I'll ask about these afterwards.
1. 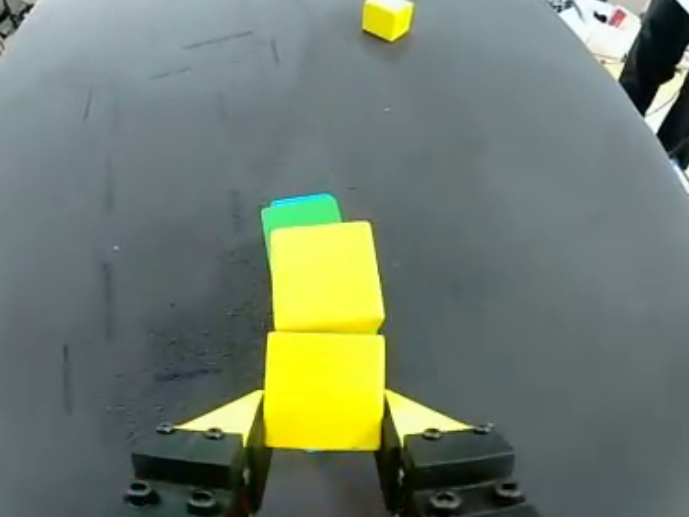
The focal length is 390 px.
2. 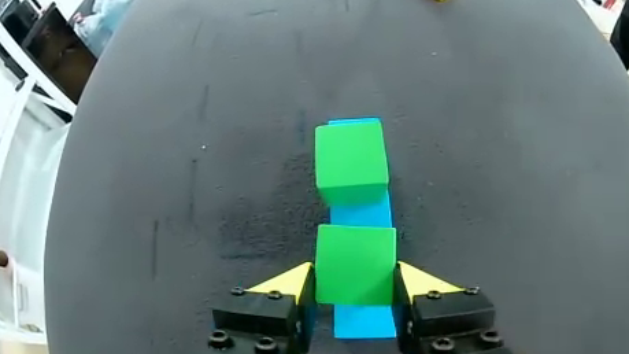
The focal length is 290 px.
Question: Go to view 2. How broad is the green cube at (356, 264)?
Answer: 32 mm

